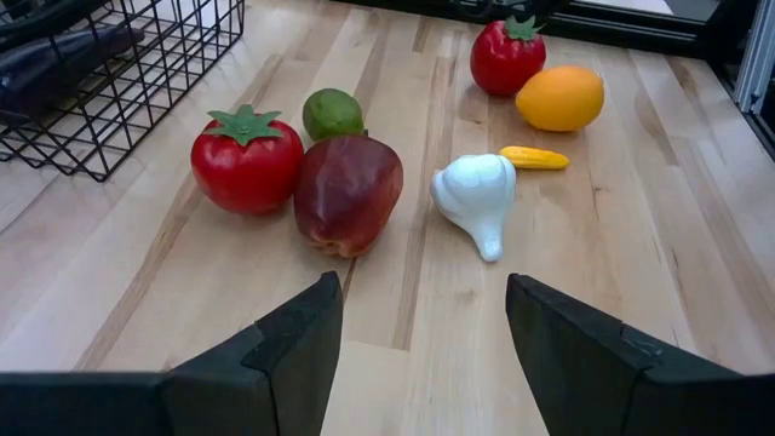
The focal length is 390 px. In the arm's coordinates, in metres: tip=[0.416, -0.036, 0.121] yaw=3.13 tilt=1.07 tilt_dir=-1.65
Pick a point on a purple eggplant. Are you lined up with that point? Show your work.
Purple eggplant: pixel (41, 78)
Where the gripper would land if lowered vertically: (385, 415)
Gap right in the image ≈ -0.277 m
Gap up in the image ≈ 0.229 m
Image right, in the arm's axes = (cos(yaw), sin(yaw)) = (cos(3.13), sin(3.13)) = (-1.000, 0.012)
Image up, in the arm's axes = (-sin(yaw), cos(yaw)) = (-0.012, -1.000)
Move = gap right × image right + gap up × image up = -0.277 × (-1.000, 0.012) + 0.229 × (-0.012, -1.000) = (0.274, -0.232) m
New position = tip + move = (0.416, -0.036) + (0.274, -0.232) = (0.690, -0.268) m
Distance to move = √(0.274² + (-0.232)²) = 0.359 m
Lined up (within 0.02 m)? 0.359 ≥ 0.02, so no
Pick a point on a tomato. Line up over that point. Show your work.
Tomato: pixel (248, 150)
Where the gripper would land if lowered vertically: (385, 415)
Gap right in the image ≈ -0.088 m
Gap up in the image ≈ 0.128 m
Image right, in the arm's axes = (cos(yaw), sin(yaw)) = (cos(3.13), sin(3.13)) = (-1.000, 0.012)
Image up, in the arm's axes = (-sin(yaw), cos(yaw)) = (-0.012, -1.000)
Move = gap right × image right + gap up × image up = -0.088 × (-1.000, 0.012) + 0.128 × (-0.012, -1.000) = (0.086, -0.129) m
New position = tip + move = (0.416, -0.036) + (0.086, -0.129) = (0.502, -0.165) m
Distance to move = √(0.086² + (-0.129)²) = 0.155 m
Lined up before the move (within 0.02 m)? 0.155 ≥ 0.02, so no
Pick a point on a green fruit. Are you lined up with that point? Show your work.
Green fruit: pixel (332, 108)
Where the gripper would land if lowered vertically: (385, 415)
Gap right in the image ≈ -0.046 m
Gap up in the image ≈ 0.202 m
Image right, in the arm's axes = (cos(yaw), sin(yaw)) = (cos(3.13), sin(3.13)) = (-1.000, 0.012)
Image up, in the arm's axes = (-sin(yaw), cos(yaw)) = (-0.012, -1.000)
Move = gap right × image right + gap up × image up = -0.046 × (-1.000, 0.012) + 0.202 × (-0.012, -1.000) = (0.044, -0.203) m
New position = tip + move = (0.416, -0.036) + (0.044, -0.203) = (0.460, -0.239) m
Distance to move = √(0.044² + (-0.203)²) = 0.208 m
Lined up (within 0.02 m)? 0.208 ≥ 0.02, so no
